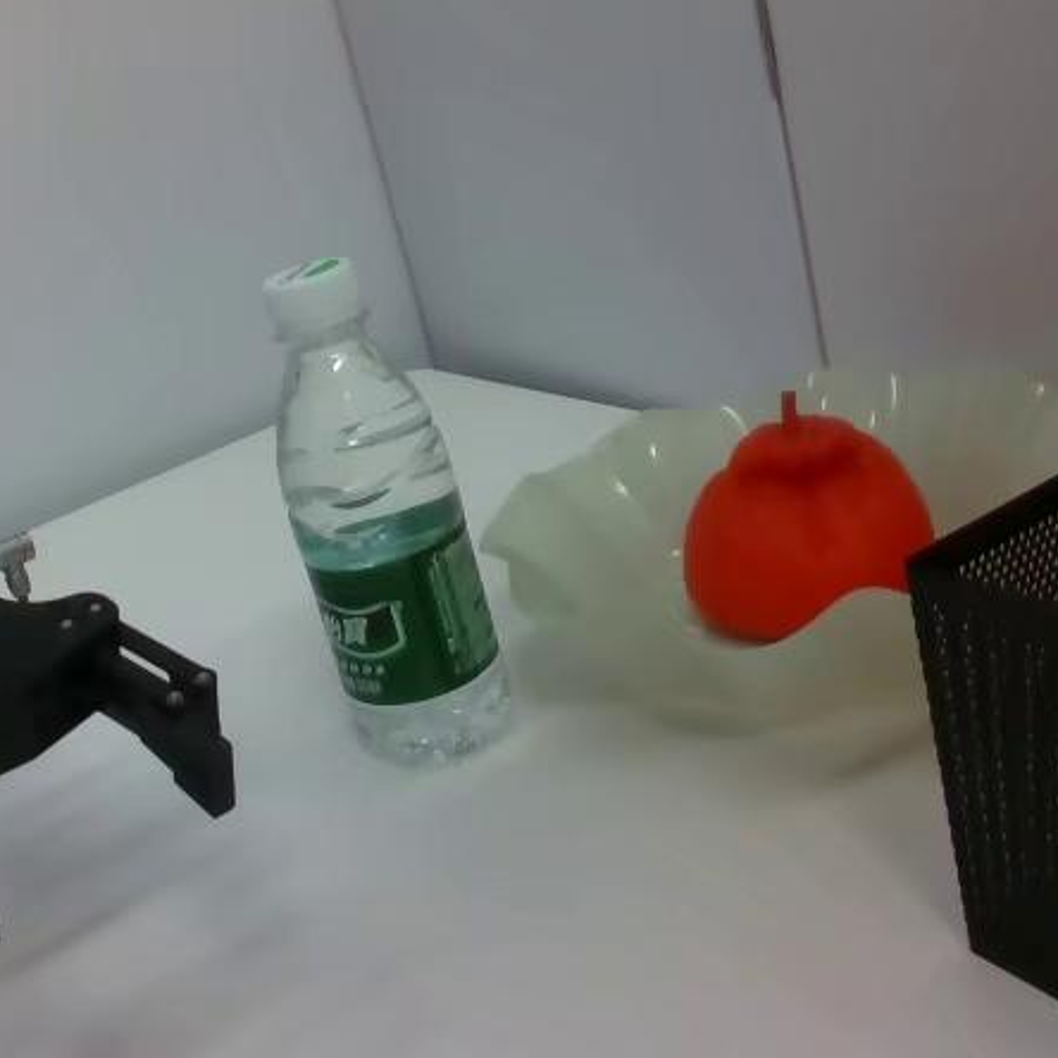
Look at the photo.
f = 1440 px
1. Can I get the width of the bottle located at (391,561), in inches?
I'd say 2.3 in.
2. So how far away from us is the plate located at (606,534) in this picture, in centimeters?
About 58.6 cm.
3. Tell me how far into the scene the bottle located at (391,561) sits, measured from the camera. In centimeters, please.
The camera is 48.1 cm from the bottle located at (391,561).
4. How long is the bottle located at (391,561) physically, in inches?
It measures roughly 7.1 in.
